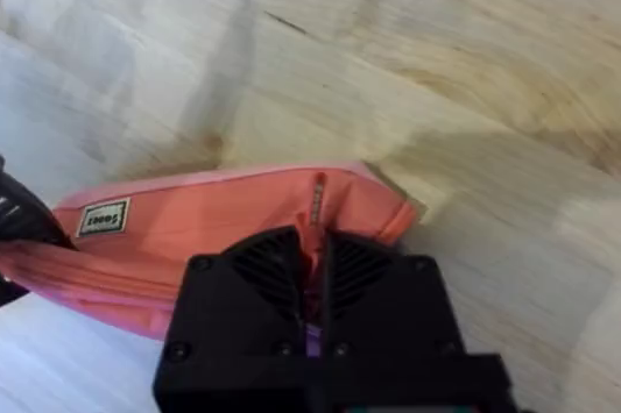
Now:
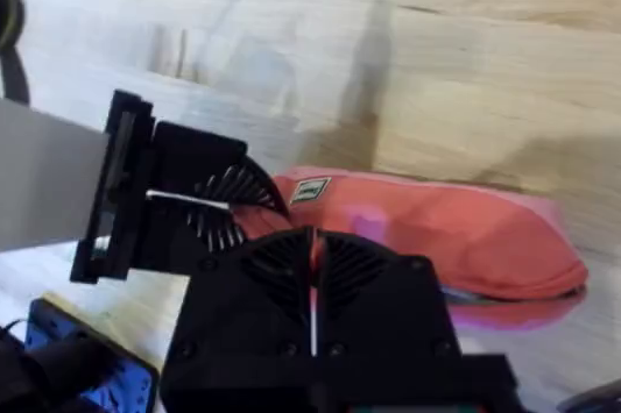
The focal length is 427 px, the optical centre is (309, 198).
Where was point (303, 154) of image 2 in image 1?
[129, 162]
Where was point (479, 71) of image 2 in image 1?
[338, 117]
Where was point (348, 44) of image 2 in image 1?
[202, 43]
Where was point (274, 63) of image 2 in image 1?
[112, 41]
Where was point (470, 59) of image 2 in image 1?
[331, 100]
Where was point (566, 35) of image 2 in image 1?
[433, 101]
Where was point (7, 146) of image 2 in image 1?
out of view
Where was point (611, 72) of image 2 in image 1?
[467, 155]
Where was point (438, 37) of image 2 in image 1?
[302, 64]
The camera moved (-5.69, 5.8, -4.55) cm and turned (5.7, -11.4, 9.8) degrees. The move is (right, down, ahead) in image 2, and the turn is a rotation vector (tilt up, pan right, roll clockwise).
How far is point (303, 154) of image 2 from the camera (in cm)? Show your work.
In image 1: (129, 162)
Lens distortion: small
With the camera's turn undone = (129, 162) rotated by (-5.7, 11.4, -9.8) degrees = (222, 228)
Disparity in x = 222 - 303 = -81 px
Pixels from centre = 222 - 309 = -87 px
Depth = (focal length · move right - pixels from centre · move ahead) / disparity = (427 · (-5.69) - (-87) · (-4.55)) / (-81) = (-2429.63 - 395.85) / (-81) = -2825.48 / (-81) = 34.9 cm
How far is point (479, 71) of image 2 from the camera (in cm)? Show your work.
In image 1: (338, 117)
Lens distortion: small
With the camera's turn undone = (338, 117) rotated by (-5.7, 11.4, -9.8) degrees = (413, 147)
Disparity in y = 147 - 71 = 76 px
Pixels from centre = 147 - 198 = -51 px
Depth = (focal length · move down - pixels from centre · move ahead) / disparity = (427 · 5.8 - (-51) · (-4.55)) / 76 = (2476.6 - 232.05) / 76 = 2244.55 / 76 = 29.5 cm
